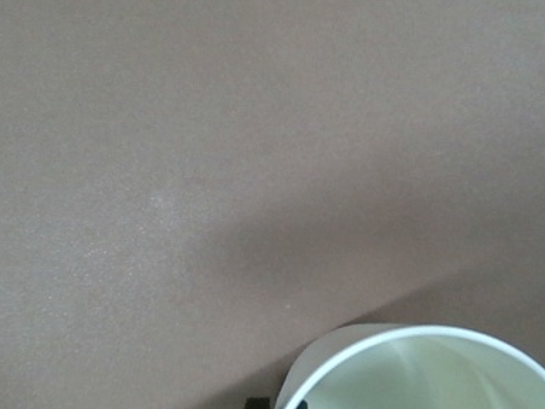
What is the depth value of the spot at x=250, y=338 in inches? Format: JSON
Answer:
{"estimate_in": 7.5}
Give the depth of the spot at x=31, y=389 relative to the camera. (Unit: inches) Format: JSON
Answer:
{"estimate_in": 7.6}
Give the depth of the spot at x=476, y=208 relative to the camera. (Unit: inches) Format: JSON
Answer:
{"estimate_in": 7.6}
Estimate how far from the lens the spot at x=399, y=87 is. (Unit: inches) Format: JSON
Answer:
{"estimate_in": 7.7}
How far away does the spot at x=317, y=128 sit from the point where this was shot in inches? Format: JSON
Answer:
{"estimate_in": 7.7}
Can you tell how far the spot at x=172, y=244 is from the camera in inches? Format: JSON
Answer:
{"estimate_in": 7.7}
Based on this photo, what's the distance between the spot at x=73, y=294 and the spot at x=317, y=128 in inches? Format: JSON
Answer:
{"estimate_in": 4.1}
